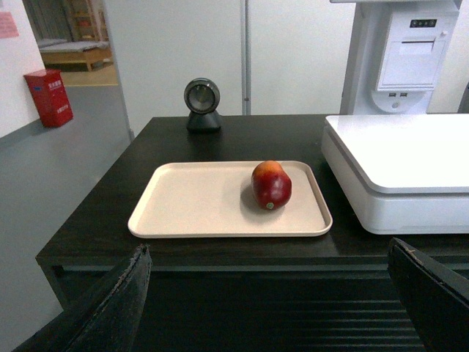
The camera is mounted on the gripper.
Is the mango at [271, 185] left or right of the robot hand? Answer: Right, as far as I can tell.
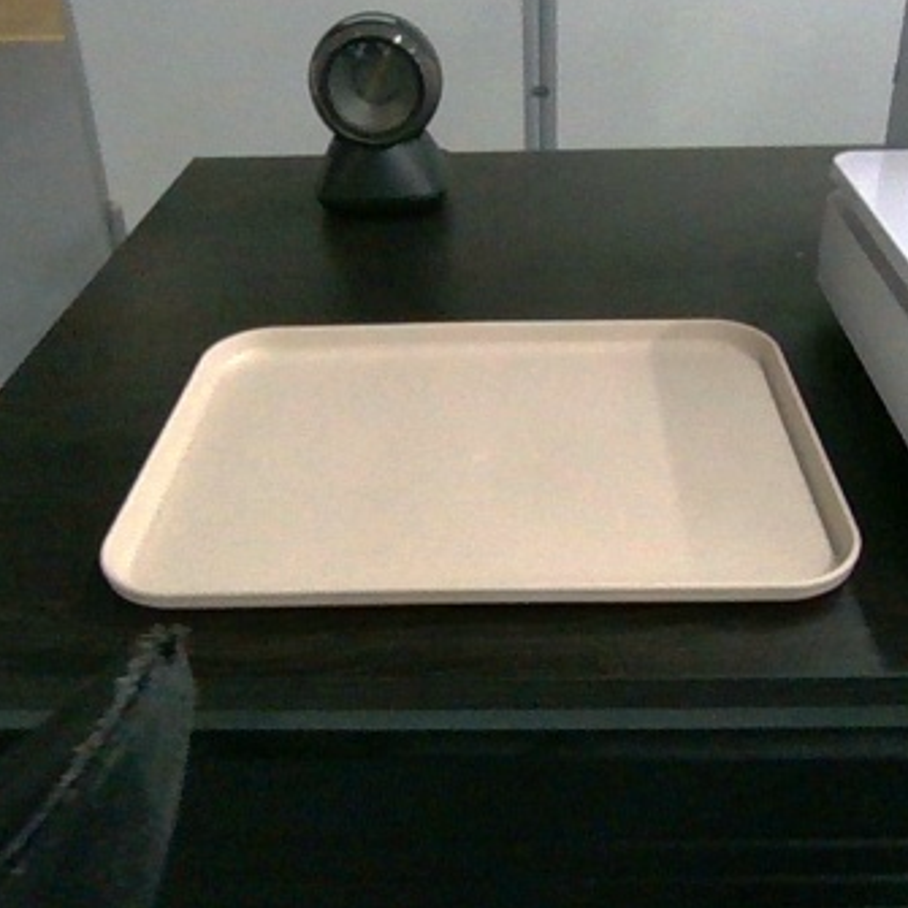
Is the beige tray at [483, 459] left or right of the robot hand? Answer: Left, as far as I can tell.
